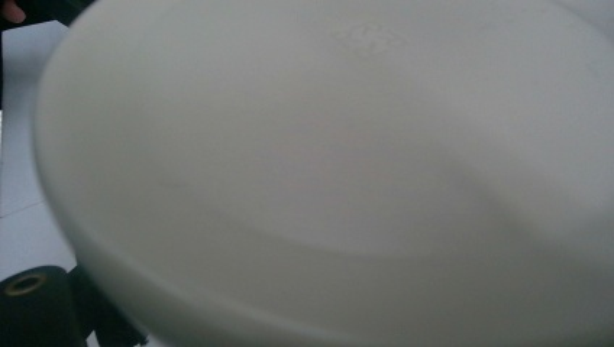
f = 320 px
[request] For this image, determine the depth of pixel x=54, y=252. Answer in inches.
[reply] Pixel x=54, y=252 sits about 7.3 inches away.
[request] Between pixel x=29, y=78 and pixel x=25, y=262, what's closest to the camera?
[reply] Pixel x=25, y=262 is closest.
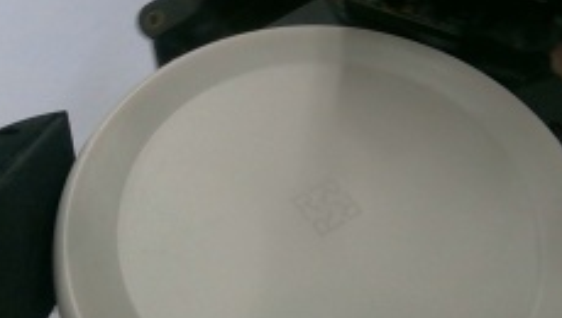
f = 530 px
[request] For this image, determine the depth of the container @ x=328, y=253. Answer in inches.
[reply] The container @ x=328, y=253 sits about 3.0 inches away.
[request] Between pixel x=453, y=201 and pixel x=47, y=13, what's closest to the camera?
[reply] Pixel x=453, y=201 is closest.
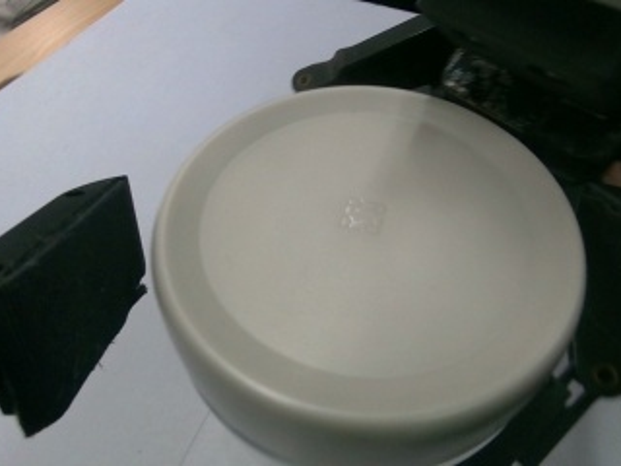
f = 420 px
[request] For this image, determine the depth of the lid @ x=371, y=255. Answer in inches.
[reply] The lid @ x=371, y=255 sits about 3.1 inches away.
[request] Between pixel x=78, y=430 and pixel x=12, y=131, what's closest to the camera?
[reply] Pixel x=78, y=430 is closest.
